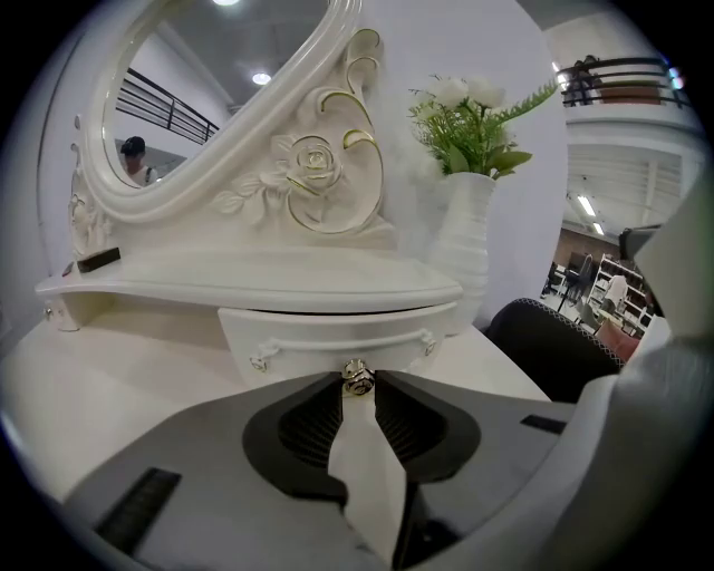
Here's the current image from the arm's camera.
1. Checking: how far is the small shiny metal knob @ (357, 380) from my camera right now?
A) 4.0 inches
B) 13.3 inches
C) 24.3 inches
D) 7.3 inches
A)
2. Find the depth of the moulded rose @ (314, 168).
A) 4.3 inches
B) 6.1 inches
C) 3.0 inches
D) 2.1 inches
B)
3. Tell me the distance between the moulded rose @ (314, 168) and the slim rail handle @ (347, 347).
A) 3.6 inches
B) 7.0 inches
B)
